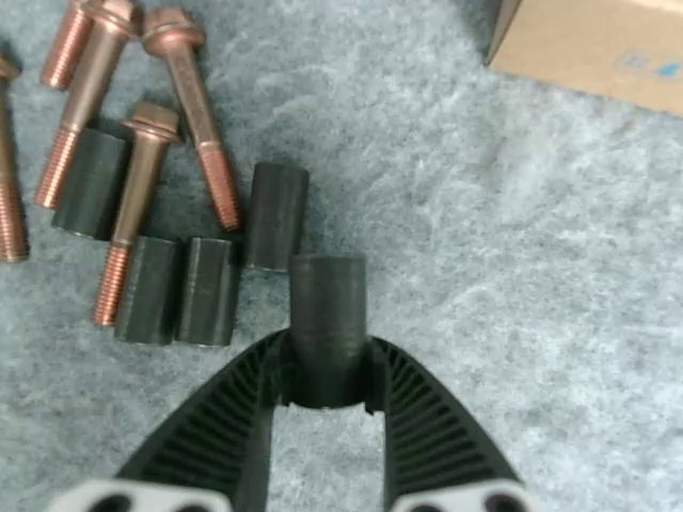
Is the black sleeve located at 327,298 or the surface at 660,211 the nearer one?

the black sleeve located at 327,298

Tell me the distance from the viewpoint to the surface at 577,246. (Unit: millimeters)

155 millimeters

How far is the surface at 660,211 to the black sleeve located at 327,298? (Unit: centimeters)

11.5 centimeters

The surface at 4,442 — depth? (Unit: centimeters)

16.4 centimeters

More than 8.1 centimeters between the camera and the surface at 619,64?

yes

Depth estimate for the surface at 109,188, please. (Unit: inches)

6.1 inches

